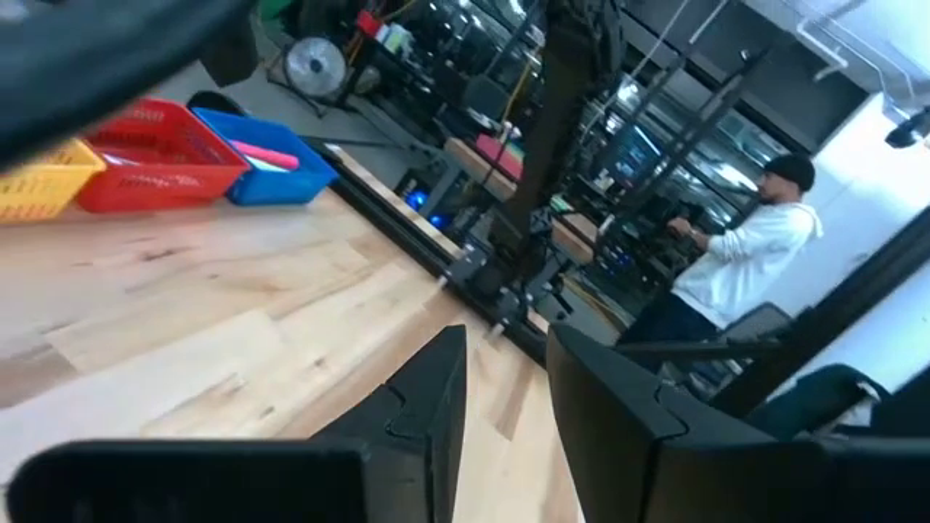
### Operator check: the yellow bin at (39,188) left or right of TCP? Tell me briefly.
From what I can see, left.

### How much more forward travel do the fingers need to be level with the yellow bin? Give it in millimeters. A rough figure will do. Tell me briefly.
210 mm or so.

